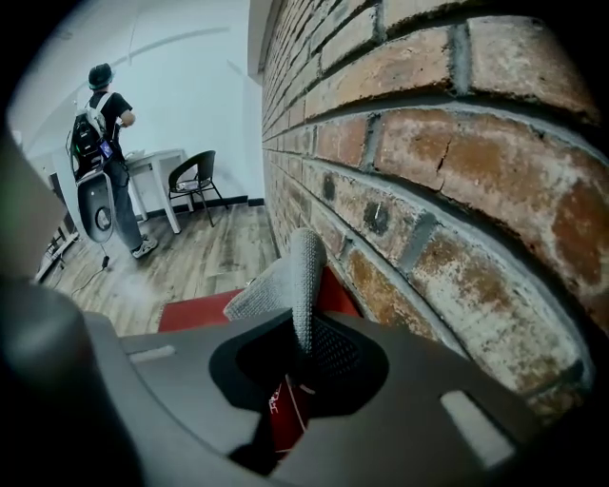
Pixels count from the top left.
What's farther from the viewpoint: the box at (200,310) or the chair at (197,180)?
My answer is the chair.
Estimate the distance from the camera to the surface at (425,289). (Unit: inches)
2.9 inches or so.
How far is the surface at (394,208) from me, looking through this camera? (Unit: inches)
3.6 inches, roughly.
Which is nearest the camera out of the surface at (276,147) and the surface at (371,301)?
The surface at (371,301) is in front.
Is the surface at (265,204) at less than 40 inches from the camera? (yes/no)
No.
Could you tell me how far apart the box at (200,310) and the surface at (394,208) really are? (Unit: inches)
Around 7.4 inches, point to point.
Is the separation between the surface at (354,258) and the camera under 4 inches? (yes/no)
No.
